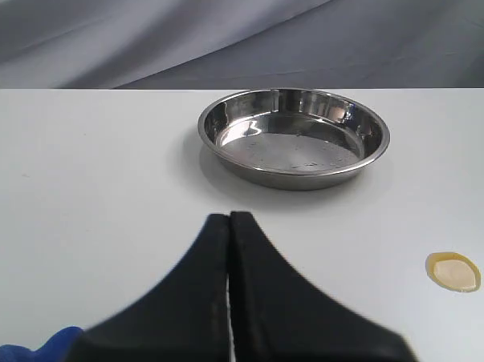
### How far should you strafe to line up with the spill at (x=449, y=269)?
Best guess: 0.192 m right.

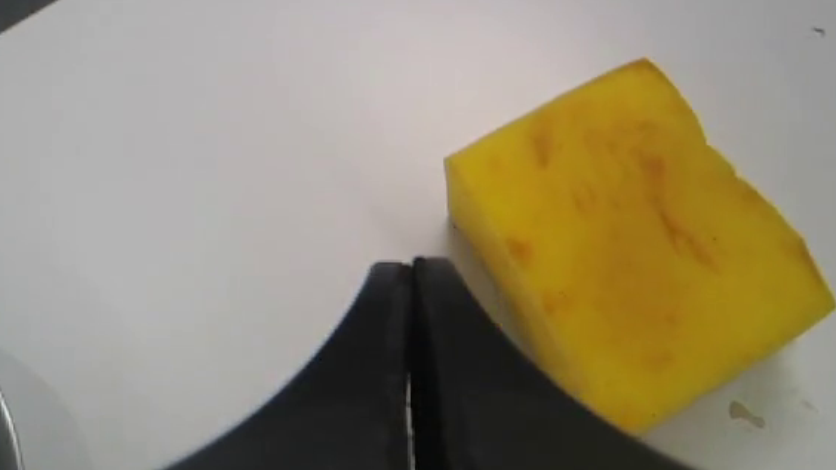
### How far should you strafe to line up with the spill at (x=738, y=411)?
Best guess: 0.135 m right.

